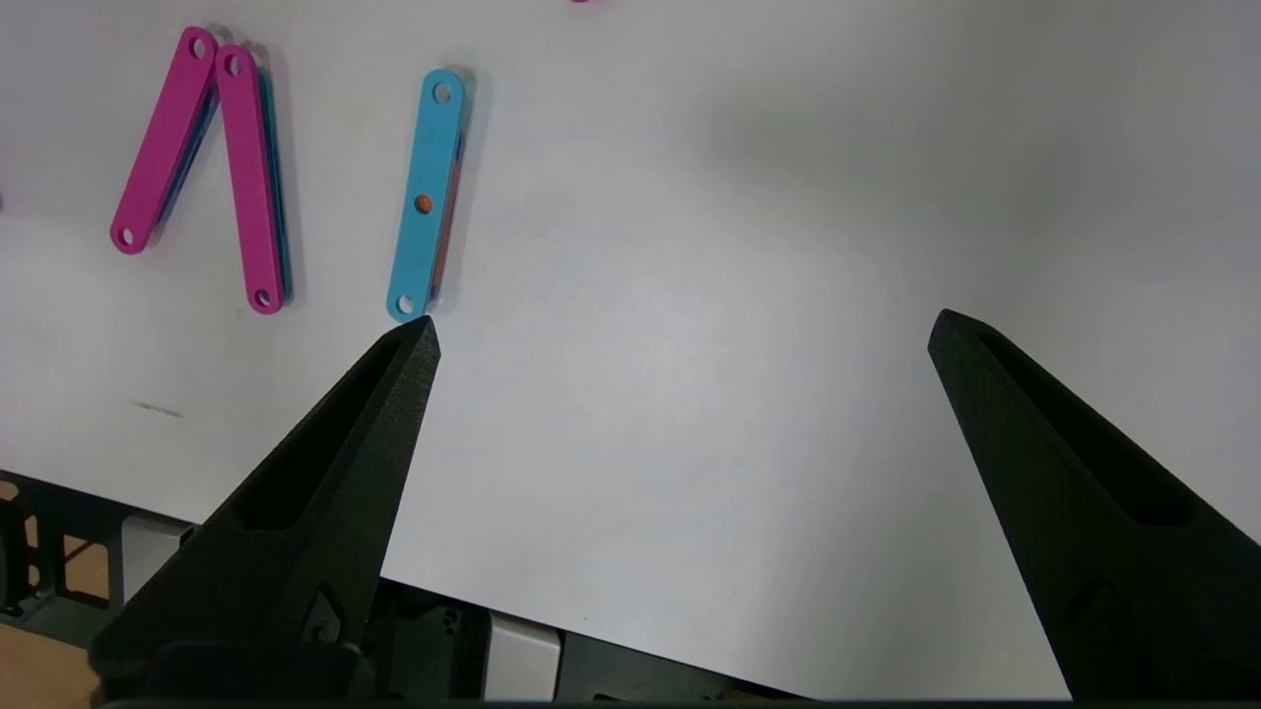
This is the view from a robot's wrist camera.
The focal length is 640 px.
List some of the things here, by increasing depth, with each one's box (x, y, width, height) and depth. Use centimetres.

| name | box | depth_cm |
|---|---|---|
| blue plastic strip | [386, 69, 81, 253] | 28.8 |
| pink plastic strip | [215, 45, 69, 268] | 30.7 |
| pink plastic strip | [110, 27, 108, 227] | 31.8 |

